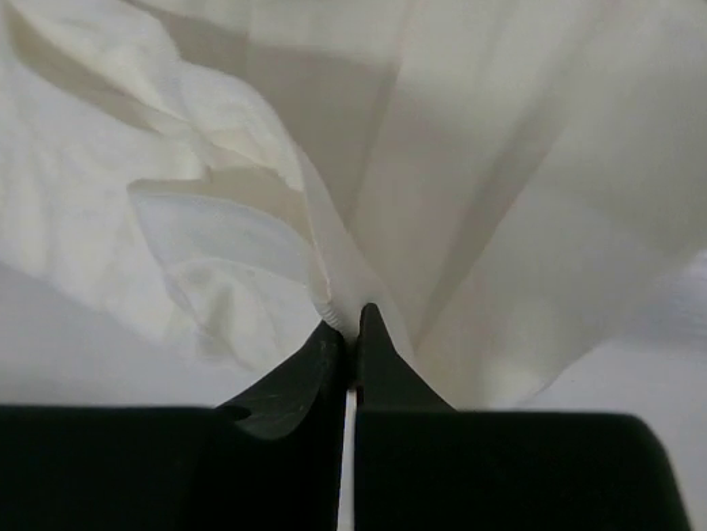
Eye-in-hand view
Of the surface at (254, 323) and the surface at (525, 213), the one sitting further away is the surface at (254, 323).
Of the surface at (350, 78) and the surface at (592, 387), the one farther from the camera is the surface at (592, 387).
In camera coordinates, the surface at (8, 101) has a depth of 23 cm.
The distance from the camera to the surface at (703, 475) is 23 cm.
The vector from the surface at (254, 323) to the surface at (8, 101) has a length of 14 cm.
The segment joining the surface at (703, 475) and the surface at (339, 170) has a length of 21 cm.
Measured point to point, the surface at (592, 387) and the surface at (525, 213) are 9 cm apart.
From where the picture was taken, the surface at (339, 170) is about 20 cm away.
